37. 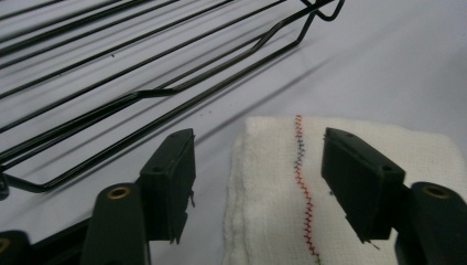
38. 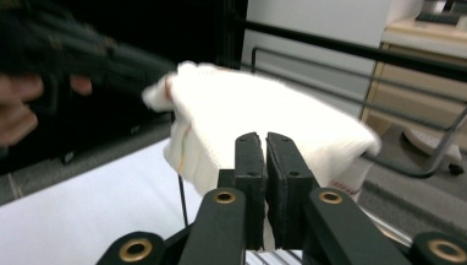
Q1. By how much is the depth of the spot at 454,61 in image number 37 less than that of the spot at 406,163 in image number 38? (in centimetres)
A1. 129.9 cm

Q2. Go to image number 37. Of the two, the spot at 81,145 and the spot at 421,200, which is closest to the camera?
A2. The spot at 421,200

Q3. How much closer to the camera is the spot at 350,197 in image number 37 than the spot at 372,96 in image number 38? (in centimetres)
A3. 122.6 cm

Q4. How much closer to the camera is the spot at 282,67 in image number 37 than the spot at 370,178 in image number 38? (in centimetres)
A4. 122.1 cm

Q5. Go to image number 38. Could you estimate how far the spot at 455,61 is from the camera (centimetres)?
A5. ~97.9 cm

